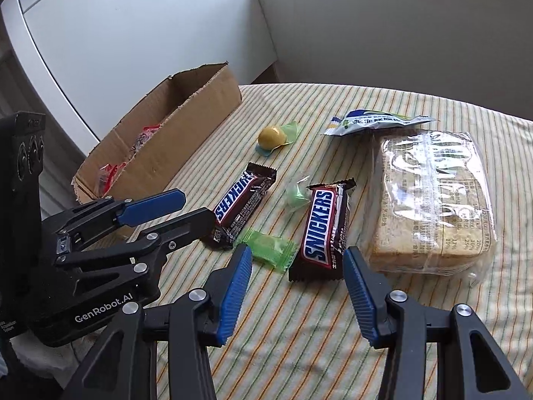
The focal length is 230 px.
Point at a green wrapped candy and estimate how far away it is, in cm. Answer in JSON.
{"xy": [269, 247], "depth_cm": 16.8}
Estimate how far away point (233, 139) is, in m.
0.26
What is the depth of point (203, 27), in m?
0.43
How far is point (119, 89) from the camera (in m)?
0.32
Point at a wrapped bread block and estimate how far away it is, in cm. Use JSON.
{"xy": [433, 202], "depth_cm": 12.1}
